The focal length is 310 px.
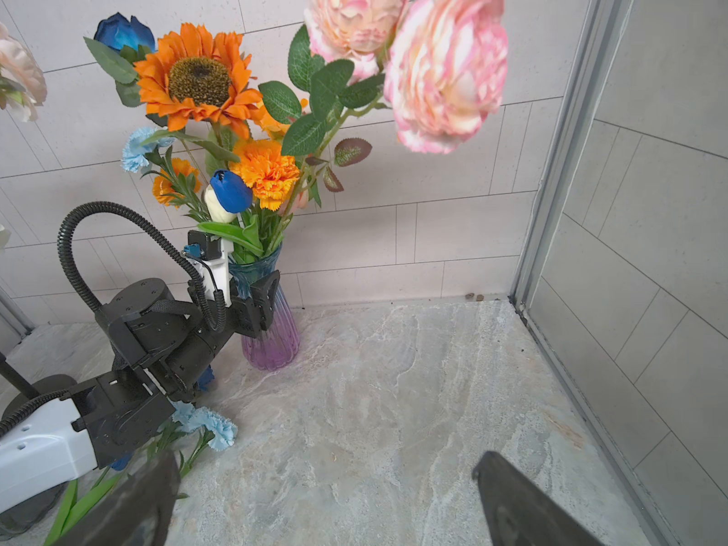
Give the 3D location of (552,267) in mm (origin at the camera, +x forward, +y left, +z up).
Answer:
(582, -327, 7)

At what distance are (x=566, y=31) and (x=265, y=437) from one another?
0.673 metres

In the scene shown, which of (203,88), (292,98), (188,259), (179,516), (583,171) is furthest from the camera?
(583,171)

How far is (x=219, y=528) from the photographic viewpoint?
34.9 centimetres

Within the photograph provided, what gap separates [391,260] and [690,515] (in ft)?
1.593

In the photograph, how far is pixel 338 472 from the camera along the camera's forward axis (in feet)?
1.304

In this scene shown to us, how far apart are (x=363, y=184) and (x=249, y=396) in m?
0.395

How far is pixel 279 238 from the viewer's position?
0.358 meters

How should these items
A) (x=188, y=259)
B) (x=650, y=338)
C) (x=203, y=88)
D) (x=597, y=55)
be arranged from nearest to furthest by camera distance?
(x=203, y=88)
(x=188, y=259)
(x=650, y=338)
(x=597, y=55)

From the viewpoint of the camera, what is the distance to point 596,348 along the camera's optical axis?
49.5 centimetres

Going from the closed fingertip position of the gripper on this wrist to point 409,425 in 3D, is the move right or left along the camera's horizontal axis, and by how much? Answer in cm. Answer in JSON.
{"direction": "right", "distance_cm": 7.4}

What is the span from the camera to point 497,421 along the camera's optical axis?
1.472 feet

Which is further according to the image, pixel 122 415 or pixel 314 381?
pixel 314 381

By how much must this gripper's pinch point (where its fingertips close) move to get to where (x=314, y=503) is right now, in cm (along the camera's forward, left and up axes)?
(27.7, 5.3, -21.6)

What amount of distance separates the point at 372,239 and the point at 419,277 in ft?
0.427

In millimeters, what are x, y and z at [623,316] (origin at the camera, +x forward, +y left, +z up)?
(449, -341, -55)

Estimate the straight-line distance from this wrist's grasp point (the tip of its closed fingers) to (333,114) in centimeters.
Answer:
24.5

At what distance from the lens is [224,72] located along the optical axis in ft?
0.822

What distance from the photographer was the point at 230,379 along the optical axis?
522 millimetres

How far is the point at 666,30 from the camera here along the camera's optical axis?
377 mm

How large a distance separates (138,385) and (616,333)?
0.599 meters

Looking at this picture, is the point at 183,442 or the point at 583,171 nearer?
the point at 183,442

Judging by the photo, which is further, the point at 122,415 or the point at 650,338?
the point at 650,338

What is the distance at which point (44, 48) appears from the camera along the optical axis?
417mm

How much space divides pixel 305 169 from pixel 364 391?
33.6cm

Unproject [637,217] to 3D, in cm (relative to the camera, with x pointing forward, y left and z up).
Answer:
(42.2, -33.2, 6.2)

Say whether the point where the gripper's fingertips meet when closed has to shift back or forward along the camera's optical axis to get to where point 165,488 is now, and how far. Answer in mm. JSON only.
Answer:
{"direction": "back", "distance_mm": 17}
